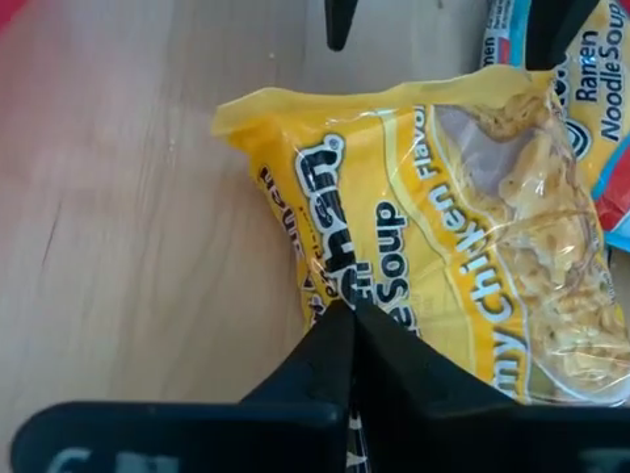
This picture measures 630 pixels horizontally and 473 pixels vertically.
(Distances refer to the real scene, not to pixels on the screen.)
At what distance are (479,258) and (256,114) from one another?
72mm

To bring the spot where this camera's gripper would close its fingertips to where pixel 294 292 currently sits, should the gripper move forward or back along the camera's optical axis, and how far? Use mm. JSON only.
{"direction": "forward", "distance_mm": 28}

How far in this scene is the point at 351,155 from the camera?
0.372 feet

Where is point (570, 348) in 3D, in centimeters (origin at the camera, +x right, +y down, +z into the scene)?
(7.1, 3.1, 11.8)

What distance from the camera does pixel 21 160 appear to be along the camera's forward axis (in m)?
0.112

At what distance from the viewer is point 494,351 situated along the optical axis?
11.1 centimetres

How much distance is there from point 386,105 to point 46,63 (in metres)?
0.098

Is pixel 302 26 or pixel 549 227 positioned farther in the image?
pixel 302 26

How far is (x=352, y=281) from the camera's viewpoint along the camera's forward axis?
0.351ft

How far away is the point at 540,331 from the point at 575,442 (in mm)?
90

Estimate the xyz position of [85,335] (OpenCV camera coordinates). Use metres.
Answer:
(-0.060, 0.026, 0.110)

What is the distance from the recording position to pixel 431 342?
0.108 metres

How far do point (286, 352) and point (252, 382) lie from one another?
1.4cm

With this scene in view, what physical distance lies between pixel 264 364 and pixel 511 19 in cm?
18.2

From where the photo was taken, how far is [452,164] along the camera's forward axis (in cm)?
12.1

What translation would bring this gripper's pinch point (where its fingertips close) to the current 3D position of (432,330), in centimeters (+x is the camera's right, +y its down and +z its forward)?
(2.2, 0.4, 0.0)

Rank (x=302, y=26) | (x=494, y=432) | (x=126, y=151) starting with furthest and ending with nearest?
(x=302, y=26) → (x=126, y=151) → (x=494, y=432)

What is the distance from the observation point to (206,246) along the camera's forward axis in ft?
0.421

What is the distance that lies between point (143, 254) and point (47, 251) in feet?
0.078

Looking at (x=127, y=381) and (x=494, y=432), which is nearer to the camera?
(x=494, y=432)

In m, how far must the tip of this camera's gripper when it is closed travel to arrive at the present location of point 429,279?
0.024

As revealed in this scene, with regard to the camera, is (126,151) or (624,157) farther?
(624,157)

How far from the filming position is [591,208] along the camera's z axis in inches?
5.20

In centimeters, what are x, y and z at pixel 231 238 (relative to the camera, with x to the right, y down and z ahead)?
(-2.6, 0.1, 13.2)

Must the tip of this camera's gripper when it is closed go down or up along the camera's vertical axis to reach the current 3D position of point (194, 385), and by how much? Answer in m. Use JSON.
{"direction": "down", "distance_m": 0.022}

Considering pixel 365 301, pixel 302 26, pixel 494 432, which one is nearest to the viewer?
pixel 494 432

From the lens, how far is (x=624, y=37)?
0.184 m
